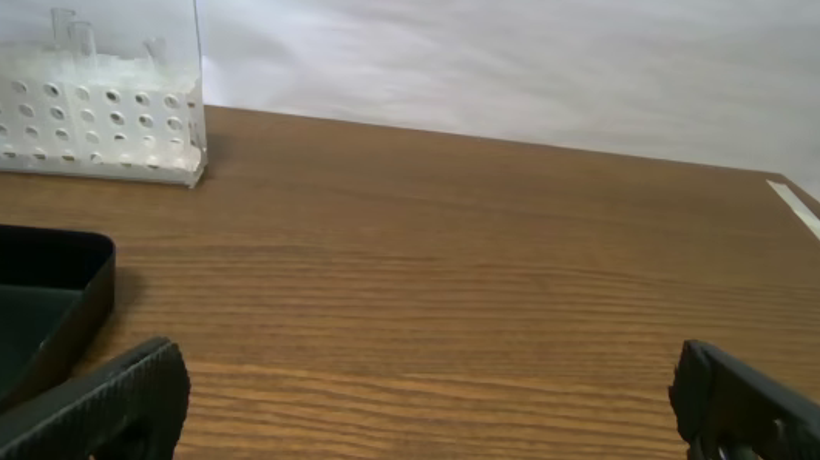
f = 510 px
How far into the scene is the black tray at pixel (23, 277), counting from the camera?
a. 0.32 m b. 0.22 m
a
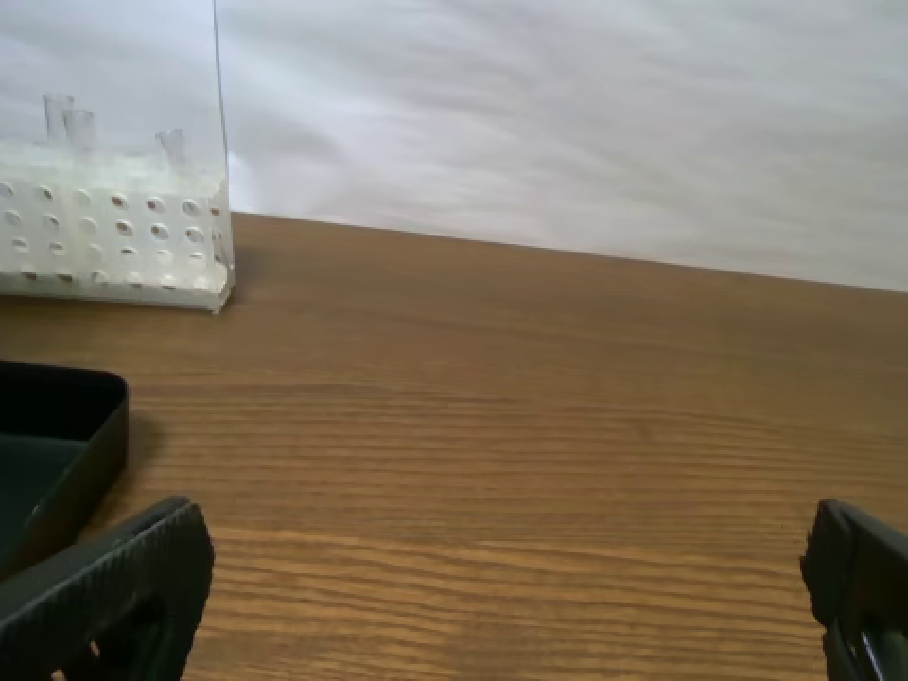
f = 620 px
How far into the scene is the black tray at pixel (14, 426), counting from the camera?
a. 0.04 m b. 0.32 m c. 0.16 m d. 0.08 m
b
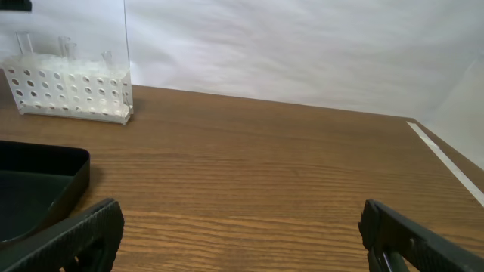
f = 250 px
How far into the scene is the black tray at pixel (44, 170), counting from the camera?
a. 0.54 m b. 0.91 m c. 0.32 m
c
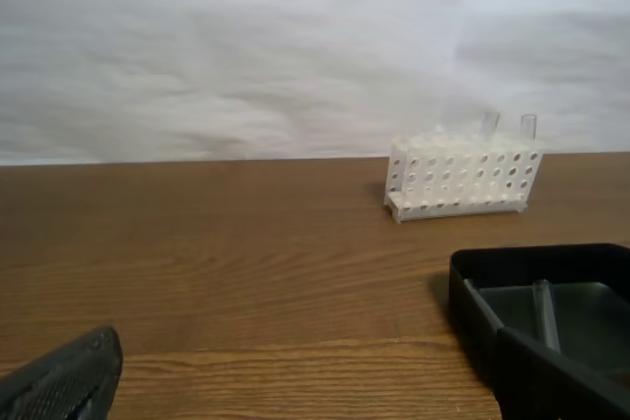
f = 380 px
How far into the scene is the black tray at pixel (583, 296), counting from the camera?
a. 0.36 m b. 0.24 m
a
